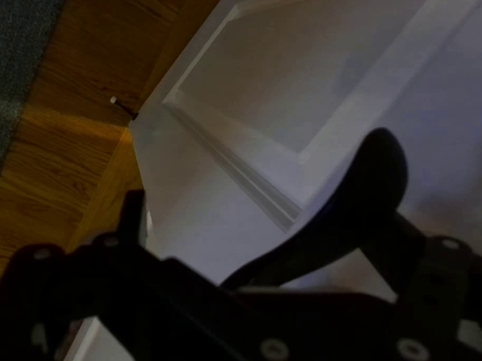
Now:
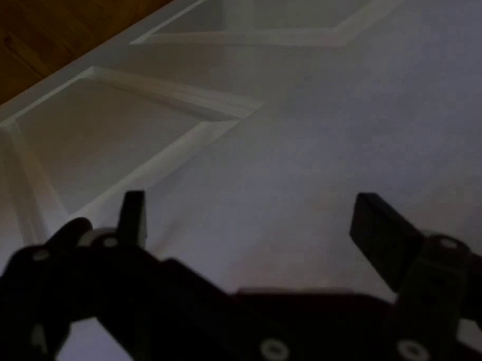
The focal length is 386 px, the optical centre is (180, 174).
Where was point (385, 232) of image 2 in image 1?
on the gripper
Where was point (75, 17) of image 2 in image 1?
out of view
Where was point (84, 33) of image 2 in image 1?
out of view
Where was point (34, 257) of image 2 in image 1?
on the gripper
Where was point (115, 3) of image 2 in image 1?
out of view
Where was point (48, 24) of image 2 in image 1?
out of view
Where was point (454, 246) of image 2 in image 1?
on the gripper
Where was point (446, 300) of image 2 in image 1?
on the gripper
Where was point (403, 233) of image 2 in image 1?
on the gripper
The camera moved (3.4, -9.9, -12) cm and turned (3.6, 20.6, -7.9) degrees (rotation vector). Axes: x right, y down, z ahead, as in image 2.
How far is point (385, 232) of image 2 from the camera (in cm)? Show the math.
Match in image 1: it moves with the camera, so can't triangulate
Depth by eye ≈ 13.6 cm
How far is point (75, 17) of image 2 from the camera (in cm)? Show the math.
Match in image 1: out of view, so can't triangulate
Depth by eye ≈ 106.9 cm
